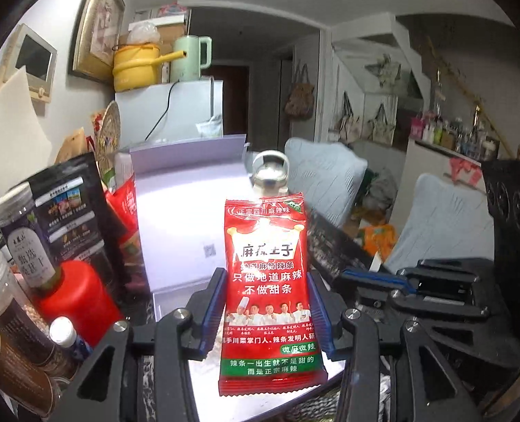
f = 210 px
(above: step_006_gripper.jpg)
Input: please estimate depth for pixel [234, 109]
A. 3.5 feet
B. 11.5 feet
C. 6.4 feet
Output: B.
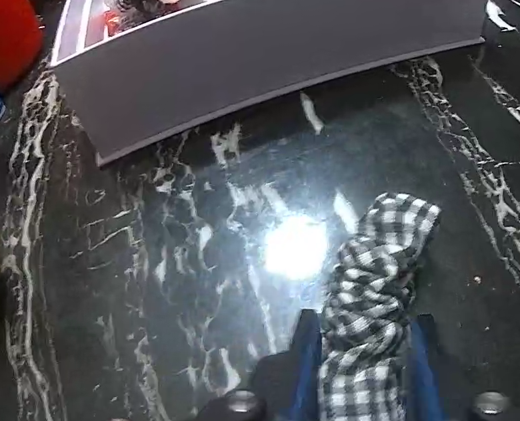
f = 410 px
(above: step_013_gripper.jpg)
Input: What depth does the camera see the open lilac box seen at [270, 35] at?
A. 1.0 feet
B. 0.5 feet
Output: B.
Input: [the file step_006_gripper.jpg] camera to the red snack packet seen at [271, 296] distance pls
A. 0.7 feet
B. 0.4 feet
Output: B.
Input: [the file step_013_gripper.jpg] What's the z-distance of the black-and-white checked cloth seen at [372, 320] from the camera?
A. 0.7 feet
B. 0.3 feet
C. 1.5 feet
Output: B.
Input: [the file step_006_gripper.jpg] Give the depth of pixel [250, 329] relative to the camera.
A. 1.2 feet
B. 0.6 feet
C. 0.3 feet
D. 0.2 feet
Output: C.
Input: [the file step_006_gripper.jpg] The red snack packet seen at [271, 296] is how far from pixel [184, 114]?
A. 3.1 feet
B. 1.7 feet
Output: A.
